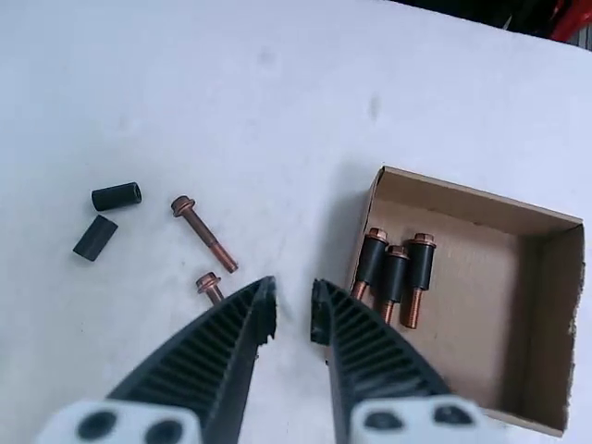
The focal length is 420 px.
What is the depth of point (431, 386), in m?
0.09
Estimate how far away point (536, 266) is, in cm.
34.8
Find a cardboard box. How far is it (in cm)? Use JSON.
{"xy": [496, 332], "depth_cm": 33.3}
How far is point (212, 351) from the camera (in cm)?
9.8
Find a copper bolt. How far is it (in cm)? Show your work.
Position in the image: (181, 205)
Endpoints: (176, 199), (235, 261)
Span in pixels = √((235 − 176)² + (261 − 199)²) = 86 px
Physical span ≈ 6.9 cm
Depth = focal length × physical span / span in pixels = 420 × 6.9 / 86 = 33.7 cm
